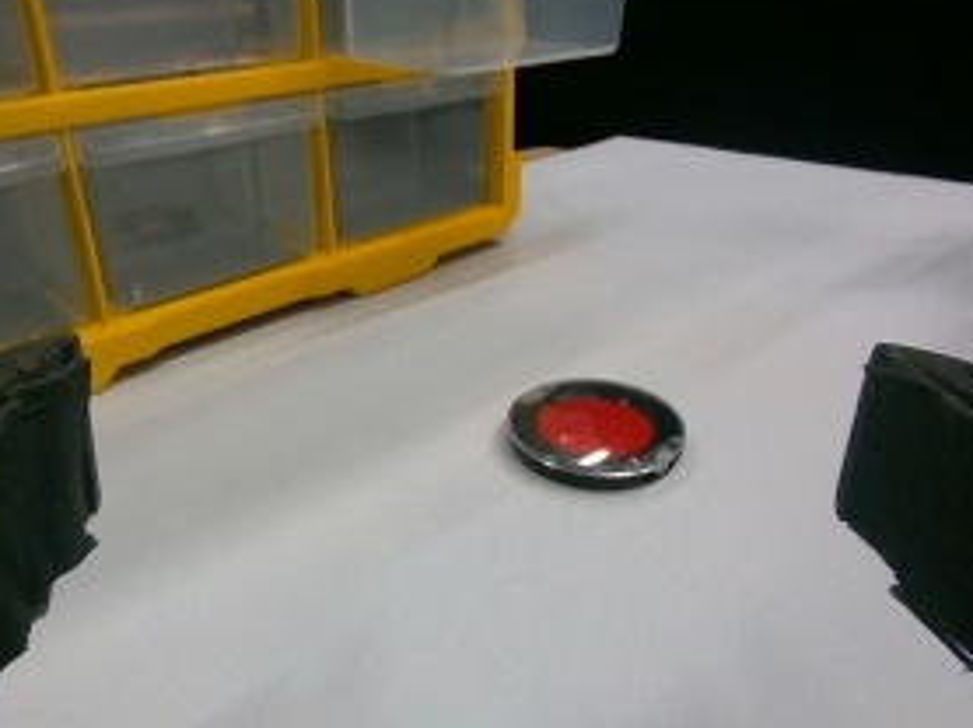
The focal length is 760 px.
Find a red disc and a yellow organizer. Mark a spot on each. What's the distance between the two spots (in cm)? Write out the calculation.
Red disc: pixel (589, 425), depth ≈ 27.3 cm
Yellow organizer: pixel (36, 120), depth ≈ 28.4 cm
Difference across the image ≈ 23.3 cm
Depth difference = 28.4 − 27.3 = 1.1 cm
Total distance = √(difference across the image² + depth difference²) = √(23.3² + 1.1²) = 23.3 cm
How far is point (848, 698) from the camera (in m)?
0.179
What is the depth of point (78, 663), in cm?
19.6
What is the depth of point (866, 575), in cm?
21.3
